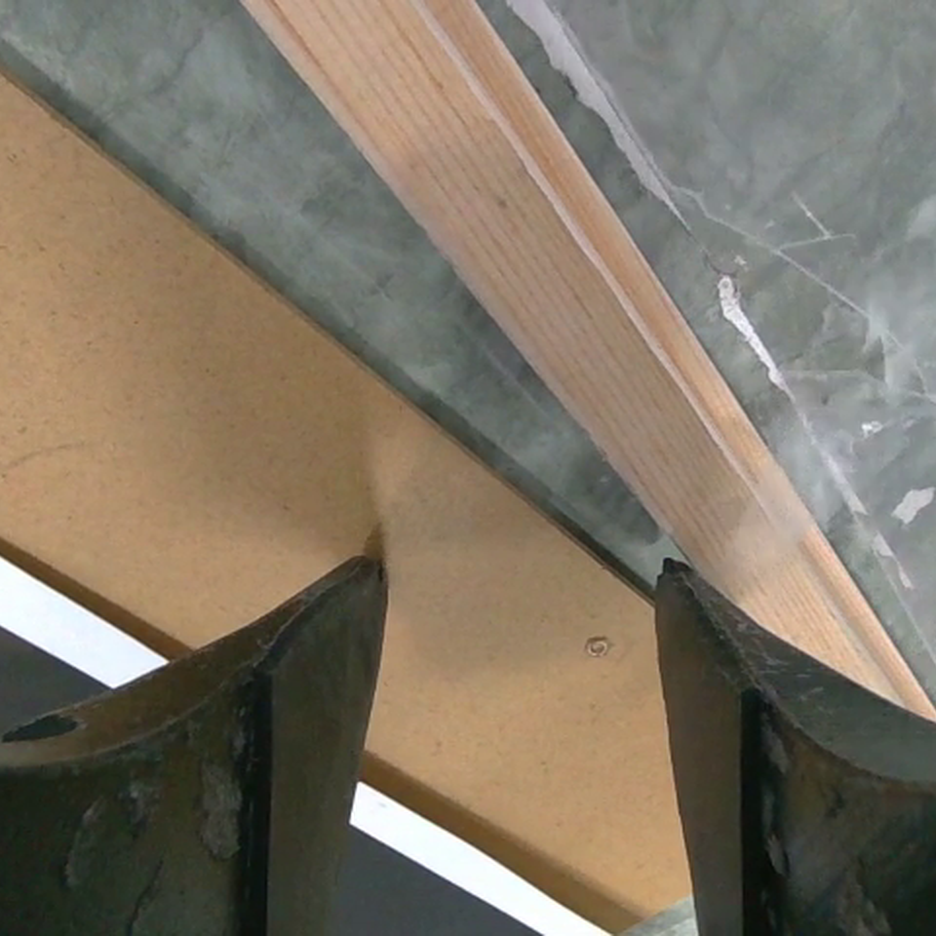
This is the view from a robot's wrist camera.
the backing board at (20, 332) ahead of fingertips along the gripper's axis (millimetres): 13
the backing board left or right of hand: left
